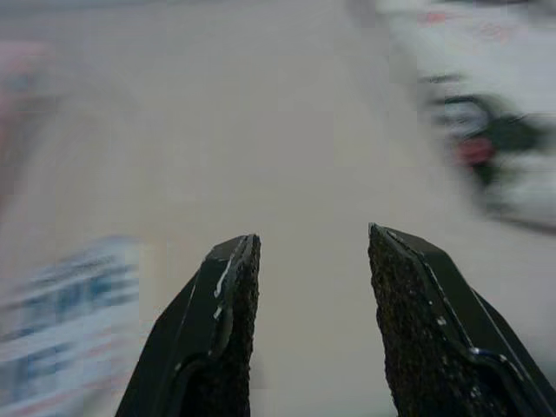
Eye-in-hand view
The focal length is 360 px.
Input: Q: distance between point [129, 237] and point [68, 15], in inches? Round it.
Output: ~28 inches
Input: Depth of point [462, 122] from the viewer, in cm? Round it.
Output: ~48 centimetres
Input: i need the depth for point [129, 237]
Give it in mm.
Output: ~399 millimetres
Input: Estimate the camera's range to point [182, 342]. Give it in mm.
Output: ~63 millimetres
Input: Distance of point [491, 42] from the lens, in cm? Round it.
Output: ~59 centimetres
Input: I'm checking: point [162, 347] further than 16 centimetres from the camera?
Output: no
